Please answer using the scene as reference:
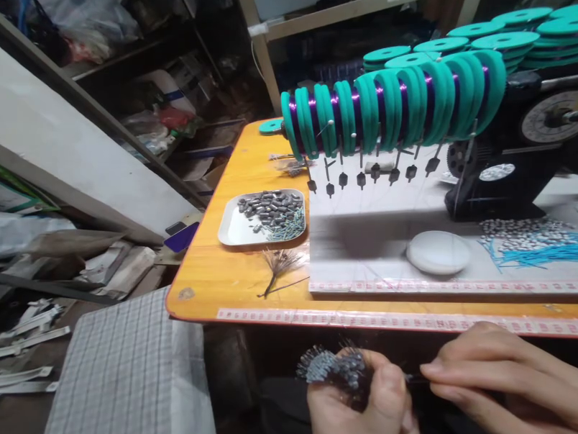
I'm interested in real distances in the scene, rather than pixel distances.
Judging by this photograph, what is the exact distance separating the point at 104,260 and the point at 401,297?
0.993 metres

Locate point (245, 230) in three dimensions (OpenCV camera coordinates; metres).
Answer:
(-0.071, 0.029, 0.362)

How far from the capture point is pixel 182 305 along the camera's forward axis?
0.963ft

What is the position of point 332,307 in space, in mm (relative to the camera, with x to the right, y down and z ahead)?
(47, 131, 251)

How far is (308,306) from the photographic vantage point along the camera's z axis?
0.260 m

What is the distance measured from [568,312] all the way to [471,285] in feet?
0.265

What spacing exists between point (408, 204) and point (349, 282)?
165 mm

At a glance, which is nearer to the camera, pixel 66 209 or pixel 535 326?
pixel 535 326

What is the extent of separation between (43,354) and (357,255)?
0.962 metres

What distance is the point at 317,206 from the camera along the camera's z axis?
0.346m

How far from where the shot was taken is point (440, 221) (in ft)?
0.948

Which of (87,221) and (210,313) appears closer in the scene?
(210,313)

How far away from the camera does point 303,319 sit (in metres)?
0.252

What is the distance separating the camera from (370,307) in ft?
0.793

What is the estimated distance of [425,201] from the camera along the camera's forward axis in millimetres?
316

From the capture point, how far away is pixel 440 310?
0.754 feet

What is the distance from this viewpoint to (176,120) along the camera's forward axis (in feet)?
3.550

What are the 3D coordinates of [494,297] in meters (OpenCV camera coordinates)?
(0.195, 0.102, 0.224)

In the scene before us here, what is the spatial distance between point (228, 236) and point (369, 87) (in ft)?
0.962

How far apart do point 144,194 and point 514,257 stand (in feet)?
3.466
